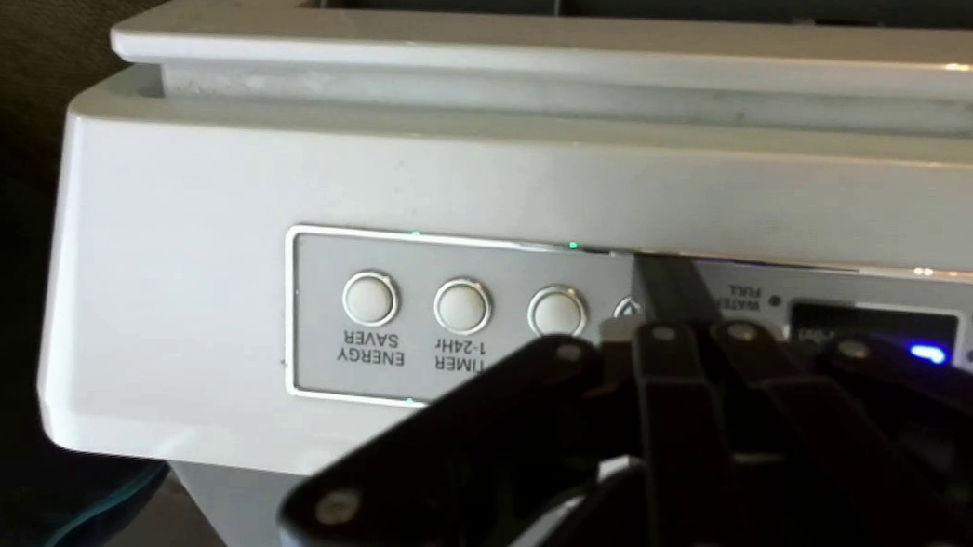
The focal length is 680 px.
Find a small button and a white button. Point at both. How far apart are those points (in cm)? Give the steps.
Small button: at (555, 306), depth ~ 18.0 cm
White button: at (460, 301), depth ~ 18.3 cm
Gap in the image plane ~ 2.5 cm
Depth gap = 18.3 - 18.0 = 0.3 cm
Straight-line distance = sqrt(gap in the image plane**2 + depth gap**2) = sqrt(2.5**2 + 0.3**2) = 2.5 cm
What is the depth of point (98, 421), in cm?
20.4
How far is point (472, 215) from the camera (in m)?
0.181
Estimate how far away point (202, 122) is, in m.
0.190
